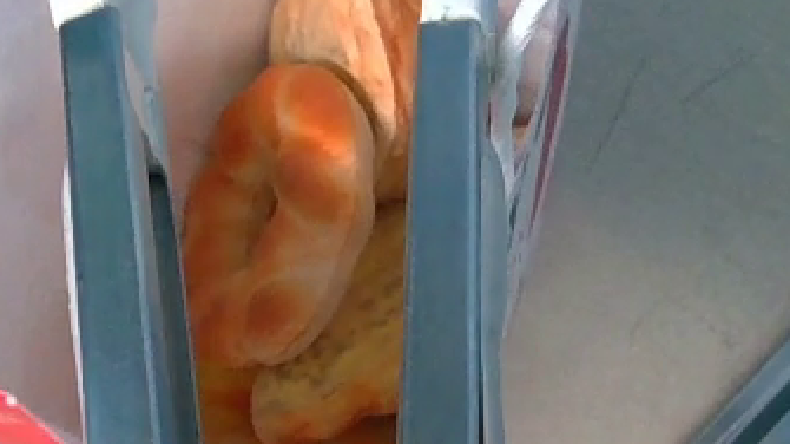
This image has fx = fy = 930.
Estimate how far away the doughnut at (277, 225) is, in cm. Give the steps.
Real span ≈ 9.6 cm
Opposite edges: (277, 67), (277, 362)
Apparent span = 362 - 67 = 295 px
Depth = focal length · real span / apparent span = 930 · 9.6 / 295 = 30.3 cm
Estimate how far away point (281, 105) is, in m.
0.296
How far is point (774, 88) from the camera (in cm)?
42.3
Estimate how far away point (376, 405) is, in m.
0.304
